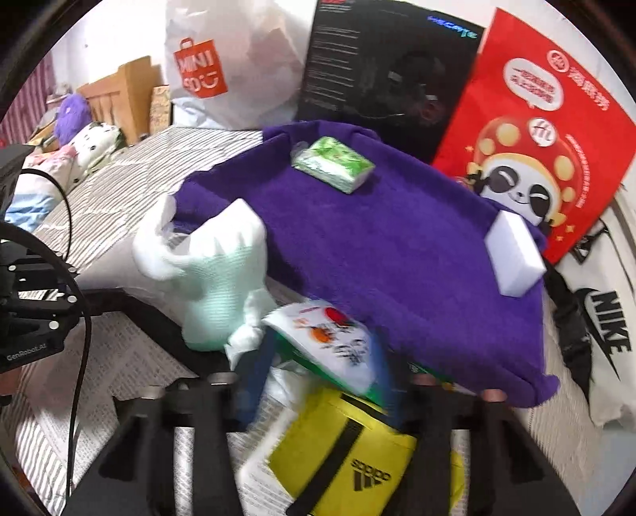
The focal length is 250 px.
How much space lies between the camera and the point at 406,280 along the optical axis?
19.3 centimetres

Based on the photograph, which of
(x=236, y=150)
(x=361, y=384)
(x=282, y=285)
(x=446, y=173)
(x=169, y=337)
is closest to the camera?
(x=361, y=384)

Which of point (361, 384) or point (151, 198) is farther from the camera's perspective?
point (151, 198)

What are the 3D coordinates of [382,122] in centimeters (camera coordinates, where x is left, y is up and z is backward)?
(-7.6, 19.0, -26.8)

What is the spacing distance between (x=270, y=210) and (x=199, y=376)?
152 mm

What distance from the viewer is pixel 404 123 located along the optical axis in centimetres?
25.4

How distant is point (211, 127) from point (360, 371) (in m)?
0.400

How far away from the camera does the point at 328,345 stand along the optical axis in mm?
117

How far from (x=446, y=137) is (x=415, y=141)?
0.136 ft

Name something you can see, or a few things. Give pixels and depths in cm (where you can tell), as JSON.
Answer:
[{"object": "white Nike bag", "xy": [604, 326]}, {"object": "green packet", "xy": [370, 391]}, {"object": "white snack packet", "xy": [334, 341], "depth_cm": 12.0}, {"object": "green tissue pack", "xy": [334, 165], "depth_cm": 23.8}, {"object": "purple towel", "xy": [398, 254], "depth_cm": 20.9}, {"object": "white sponge", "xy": [515, 254], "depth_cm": 18.4}]

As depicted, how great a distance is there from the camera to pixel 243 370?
0.079m

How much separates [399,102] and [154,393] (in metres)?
0.340

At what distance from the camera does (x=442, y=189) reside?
10.17 inches

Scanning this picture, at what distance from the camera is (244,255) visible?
0.410 feet

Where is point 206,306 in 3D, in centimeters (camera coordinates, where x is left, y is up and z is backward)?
(6.2, -2.0, -11.9)

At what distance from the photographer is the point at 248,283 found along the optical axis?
12.3 centimetres

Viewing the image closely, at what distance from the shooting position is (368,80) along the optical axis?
23.3 cm

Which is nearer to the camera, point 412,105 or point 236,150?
point 412,105
